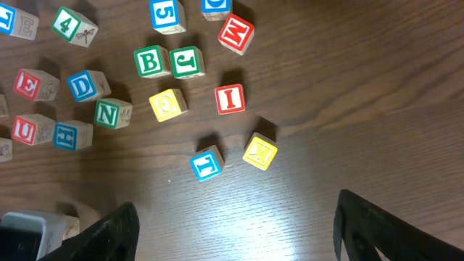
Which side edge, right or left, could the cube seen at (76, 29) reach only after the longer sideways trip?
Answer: Right.
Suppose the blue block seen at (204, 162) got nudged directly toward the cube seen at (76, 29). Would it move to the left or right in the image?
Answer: Left.
